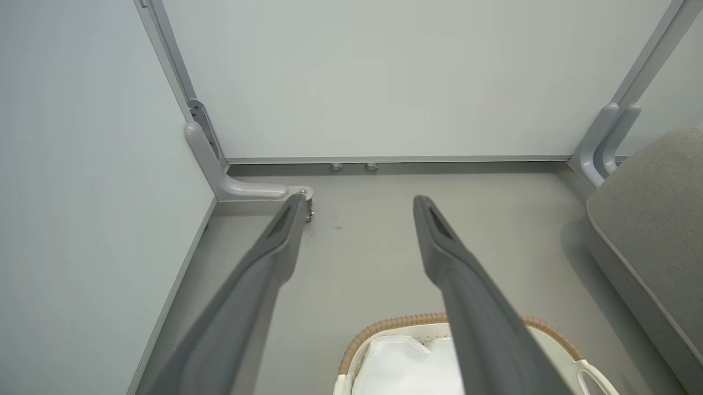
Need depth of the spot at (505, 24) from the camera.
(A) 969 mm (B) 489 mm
B

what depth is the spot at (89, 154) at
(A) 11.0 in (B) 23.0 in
A

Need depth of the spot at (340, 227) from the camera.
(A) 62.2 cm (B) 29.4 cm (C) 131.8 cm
A

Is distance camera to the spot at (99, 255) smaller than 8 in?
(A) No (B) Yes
A

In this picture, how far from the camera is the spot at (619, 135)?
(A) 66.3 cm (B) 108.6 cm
A

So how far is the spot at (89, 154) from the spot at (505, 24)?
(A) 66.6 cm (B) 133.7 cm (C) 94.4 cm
A

